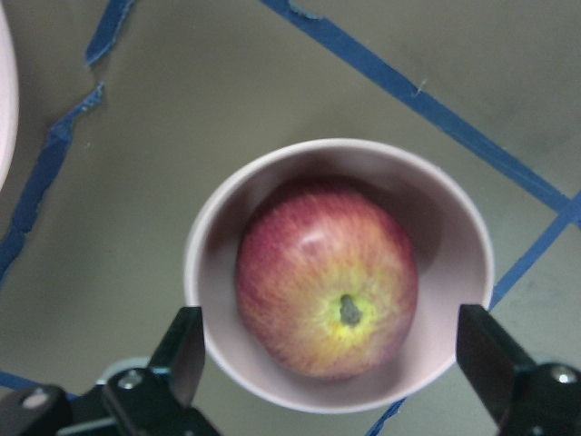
depth reading for the apple: 165 millimeters
real distance the plate at [9, 79] to the apple at [328, 274]: 135 millimeters
the apple grasp width: 77 millimeters
